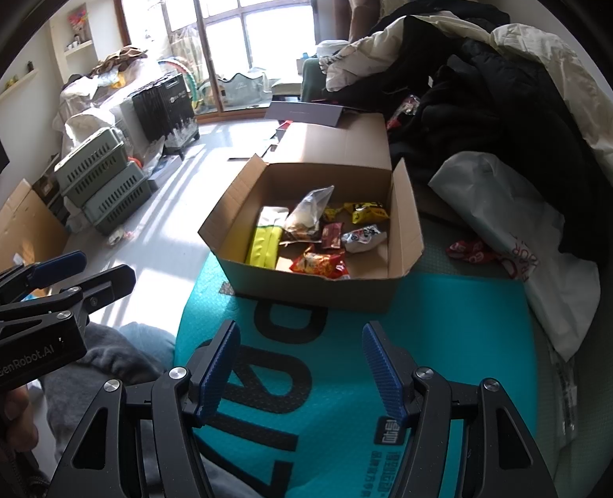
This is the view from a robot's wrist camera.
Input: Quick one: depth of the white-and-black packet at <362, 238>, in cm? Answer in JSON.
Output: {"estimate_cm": 37.2}
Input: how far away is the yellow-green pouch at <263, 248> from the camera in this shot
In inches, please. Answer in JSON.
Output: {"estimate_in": 15.2}
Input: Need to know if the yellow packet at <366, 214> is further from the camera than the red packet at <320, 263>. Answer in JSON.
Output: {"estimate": true}
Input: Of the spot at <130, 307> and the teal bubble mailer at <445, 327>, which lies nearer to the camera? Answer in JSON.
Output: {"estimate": "teal bubble mailer at <445, 327>"}
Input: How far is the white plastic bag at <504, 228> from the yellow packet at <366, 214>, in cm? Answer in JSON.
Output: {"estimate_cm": 25.0}
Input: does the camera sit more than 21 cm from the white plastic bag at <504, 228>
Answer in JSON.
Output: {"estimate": true}
